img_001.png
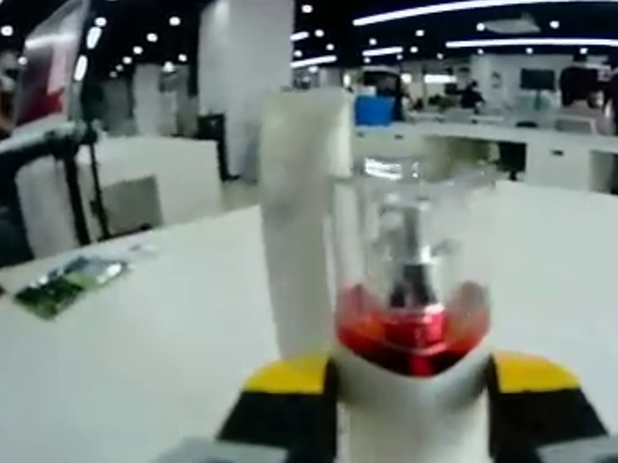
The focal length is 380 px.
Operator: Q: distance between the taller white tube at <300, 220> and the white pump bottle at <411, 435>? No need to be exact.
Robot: 0.08 metres.
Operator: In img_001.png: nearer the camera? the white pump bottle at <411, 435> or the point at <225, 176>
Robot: The white pump bottle at <411, 435>.
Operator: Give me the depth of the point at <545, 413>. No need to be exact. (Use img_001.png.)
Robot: 0.07 metres.
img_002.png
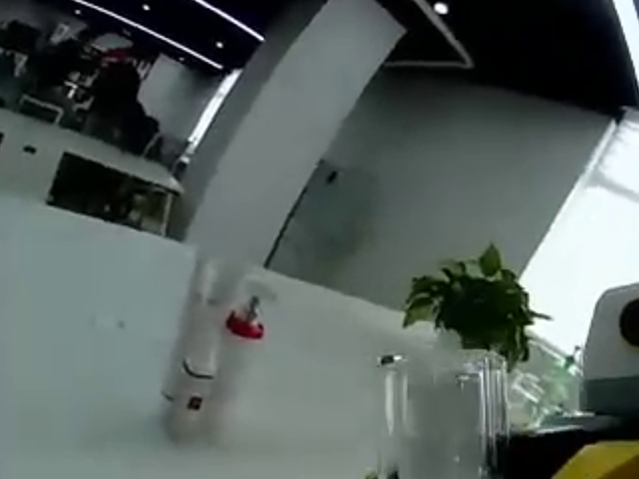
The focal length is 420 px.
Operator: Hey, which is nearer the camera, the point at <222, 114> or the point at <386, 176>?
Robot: The point at <222, 114>.
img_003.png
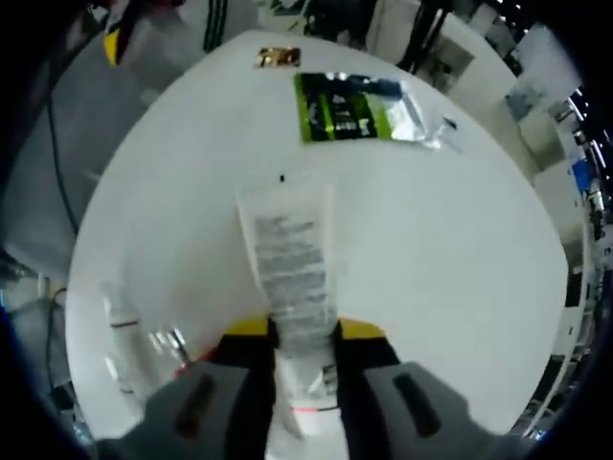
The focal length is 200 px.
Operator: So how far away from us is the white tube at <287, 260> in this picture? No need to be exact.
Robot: 0.10 metres.
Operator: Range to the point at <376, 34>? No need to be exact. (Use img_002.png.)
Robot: 2.88 metres.
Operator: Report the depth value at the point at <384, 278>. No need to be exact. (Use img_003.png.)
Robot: 0.15 metres.
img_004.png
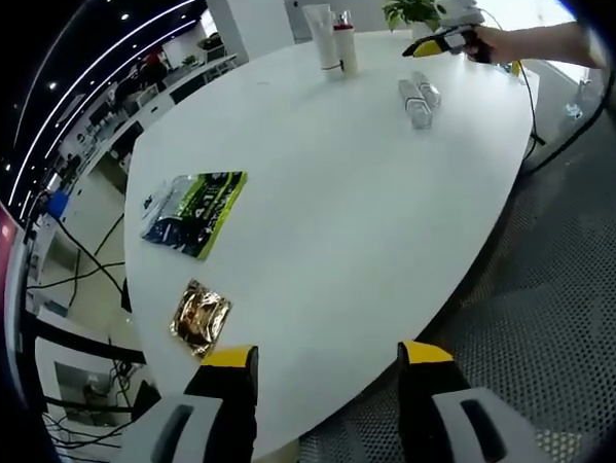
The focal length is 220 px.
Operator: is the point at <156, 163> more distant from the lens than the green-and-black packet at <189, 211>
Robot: Yep.
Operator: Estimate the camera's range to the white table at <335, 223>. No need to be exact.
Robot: 0.19 metres.
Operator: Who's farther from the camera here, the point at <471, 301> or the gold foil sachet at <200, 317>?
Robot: The gold foil sachet at <200, 317>.
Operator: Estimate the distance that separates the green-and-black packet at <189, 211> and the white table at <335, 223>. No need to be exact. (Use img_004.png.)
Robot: 0.18 metres.
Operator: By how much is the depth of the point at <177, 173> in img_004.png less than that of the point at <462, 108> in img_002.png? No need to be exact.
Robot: 2.91 metres.
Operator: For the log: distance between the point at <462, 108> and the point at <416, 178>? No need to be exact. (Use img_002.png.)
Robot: 0.72 metres.
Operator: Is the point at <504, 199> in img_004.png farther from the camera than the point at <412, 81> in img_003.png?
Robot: Nope.
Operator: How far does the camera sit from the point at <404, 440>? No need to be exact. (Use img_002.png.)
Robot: 0.08 metres.
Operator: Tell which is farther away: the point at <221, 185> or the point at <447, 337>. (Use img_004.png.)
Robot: The point at <221, 185>.
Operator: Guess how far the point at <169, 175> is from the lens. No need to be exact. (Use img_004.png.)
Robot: 0.33 metres.
